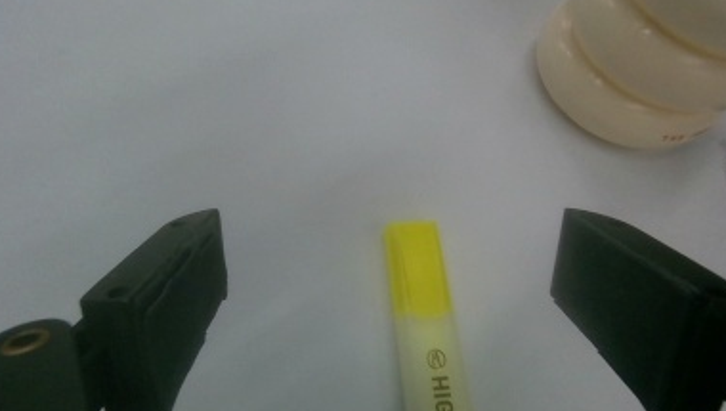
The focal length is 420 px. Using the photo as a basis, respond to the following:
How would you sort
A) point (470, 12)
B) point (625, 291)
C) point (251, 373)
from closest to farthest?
1. point (625, 291)
2. point (251, 373)
3. point (470, 12)

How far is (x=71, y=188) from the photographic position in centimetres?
17.7

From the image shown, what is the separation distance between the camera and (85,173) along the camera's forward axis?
0.592 ft

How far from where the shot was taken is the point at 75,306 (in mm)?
158

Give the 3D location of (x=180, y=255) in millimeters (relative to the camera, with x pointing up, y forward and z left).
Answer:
(-9, 75, 34)

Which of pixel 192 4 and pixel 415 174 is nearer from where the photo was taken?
pixel 415 174

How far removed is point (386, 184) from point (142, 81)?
13.3 cm

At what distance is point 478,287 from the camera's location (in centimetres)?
18.8

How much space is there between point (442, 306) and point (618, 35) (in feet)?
0.465

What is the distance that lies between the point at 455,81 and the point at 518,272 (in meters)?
0.110

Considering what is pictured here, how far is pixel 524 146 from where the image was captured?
0.733 ft

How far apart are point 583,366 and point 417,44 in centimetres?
18.4

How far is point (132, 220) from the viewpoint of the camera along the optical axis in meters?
0.175

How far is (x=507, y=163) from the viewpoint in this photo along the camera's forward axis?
8.55 inches

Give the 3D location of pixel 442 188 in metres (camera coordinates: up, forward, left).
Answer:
(0.008, 0.205, -0.039)

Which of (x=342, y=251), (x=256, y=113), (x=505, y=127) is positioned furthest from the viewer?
(x=505, y=127)

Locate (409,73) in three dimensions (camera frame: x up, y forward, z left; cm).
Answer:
(7.3, 23.1, -2.6)

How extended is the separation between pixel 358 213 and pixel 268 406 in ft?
0.290

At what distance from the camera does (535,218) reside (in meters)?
0.207

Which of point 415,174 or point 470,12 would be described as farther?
point 470,12

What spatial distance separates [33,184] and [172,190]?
0.194ft

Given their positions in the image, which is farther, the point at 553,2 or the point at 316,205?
the point at 553,2

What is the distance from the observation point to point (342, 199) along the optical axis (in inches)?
7.66
